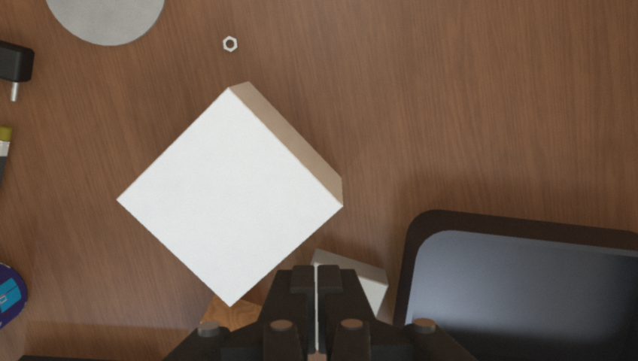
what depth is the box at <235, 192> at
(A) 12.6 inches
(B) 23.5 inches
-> (A)
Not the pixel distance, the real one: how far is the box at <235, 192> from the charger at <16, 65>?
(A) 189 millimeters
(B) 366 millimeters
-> (A)
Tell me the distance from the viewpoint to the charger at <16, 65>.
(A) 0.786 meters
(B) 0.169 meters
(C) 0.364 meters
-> (C)
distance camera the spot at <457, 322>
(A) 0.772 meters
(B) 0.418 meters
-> (B)
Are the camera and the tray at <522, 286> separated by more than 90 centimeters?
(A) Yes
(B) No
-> (B)
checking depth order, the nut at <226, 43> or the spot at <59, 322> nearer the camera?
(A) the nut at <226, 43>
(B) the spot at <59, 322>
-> (A)
